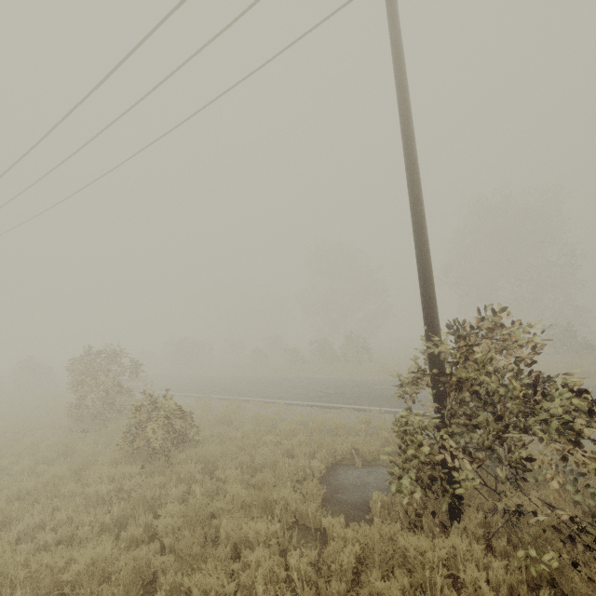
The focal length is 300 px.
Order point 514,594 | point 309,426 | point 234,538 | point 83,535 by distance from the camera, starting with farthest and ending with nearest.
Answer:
point 309,426 → point 83,535 → point 234,538 → point 514,594

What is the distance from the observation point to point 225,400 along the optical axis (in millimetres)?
15383

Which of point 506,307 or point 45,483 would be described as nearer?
point 506,307

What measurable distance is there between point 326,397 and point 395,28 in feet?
43.3

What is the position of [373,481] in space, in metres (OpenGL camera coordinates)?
(1.80, -4.37, -7.08)

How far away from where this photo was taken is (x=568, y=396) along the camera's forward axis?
4.07m

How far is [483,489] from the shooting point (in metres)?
5.42

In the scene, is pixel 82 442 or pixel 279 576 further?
pixel 82 442

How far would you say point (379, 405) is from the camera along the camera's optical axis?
485 inches

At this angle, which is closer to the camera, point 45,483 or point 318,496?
point 318,496

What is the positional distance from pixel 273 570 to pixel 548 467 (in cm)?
573

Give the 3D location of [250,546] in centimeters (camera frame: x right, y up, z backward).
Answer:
(-79, -409, -491)

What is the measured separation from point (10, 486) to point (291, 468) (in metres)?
6.72

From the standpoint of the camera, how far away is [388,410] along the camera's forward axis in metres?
11.7

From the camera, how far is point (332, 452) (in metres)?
8.09

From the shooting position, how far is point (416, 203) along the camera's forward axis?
18.0 feet

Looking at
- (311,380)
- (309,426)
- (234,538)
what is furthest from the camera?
(311,380)

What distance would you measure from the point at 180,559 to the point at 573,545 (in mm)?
5684

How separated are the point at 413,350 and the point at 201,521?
104 feet

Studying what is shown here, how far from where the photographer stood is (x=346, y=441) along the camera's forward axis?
865 cm

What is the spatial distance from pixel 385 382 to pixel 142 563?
1466cm

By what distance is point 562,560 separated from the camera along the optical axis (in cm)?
387
